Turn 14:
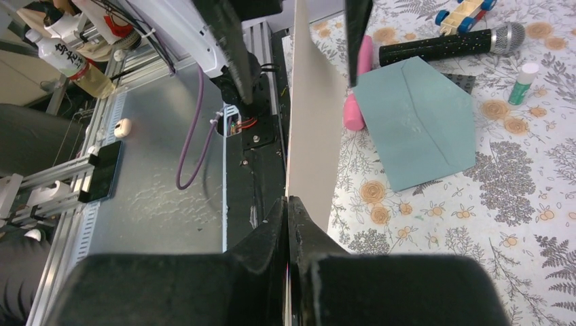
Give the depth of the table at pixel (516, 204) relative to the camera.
39.9 cm
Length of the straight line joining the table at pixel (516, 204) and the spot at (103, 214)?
78.6 cm
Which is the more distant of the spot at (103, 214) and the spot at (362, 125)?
the spot at (103, 214)
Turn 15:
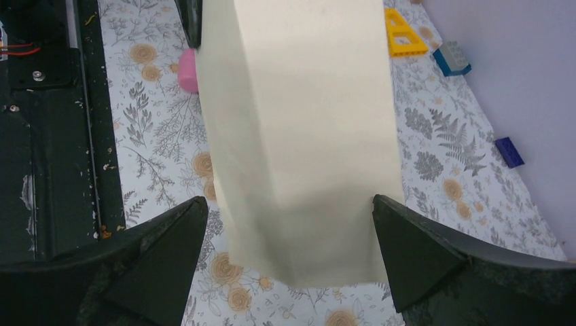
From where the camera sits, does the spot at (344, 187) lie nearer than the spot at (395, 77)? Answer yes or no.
yes
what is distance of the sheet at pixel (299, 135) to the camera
14.1 cm
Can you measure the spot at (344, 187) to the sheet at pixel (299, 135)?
3.5 cm
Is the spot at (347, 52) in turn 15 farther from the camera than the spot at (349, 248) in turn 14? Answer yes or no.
no
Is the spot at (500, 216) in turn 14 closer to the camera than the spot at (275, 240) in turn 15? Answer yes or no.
no
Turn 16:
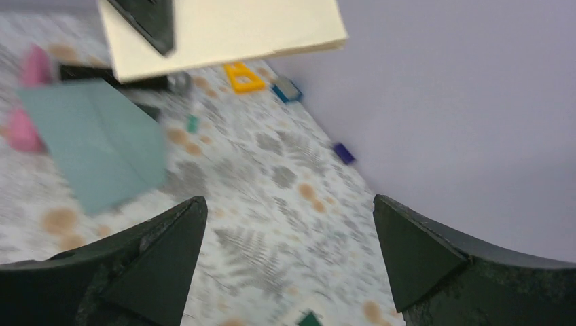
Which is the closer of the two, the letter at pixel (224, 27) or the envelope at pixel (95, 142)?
the letter
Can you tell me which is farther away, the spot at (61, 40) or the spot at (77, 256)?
the spot at (61, 40)
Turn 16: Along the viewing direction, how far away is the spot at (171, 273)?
10.7 cm
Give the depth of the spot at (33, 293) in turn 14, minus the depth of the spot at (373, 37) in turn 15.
51.0 cm
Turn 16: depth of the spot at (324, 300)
50.9 cm
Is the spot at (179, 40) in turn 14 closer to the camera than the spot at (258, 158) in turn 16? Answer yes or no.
yes
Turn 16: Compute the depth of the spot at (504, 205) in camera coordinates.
54.5 cm
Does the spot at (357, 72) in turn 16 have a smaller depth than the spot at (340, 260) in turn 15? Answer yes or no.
no
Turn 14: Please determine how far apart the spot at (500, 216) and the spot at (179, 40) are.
54.8 cm
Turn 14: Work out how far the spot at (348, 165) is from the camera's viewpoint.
51.4 cm
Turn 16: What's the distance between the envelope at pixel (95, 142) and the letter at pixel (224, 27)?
35.3 cm
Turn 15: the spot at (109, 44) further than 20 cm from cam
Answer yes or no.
yes
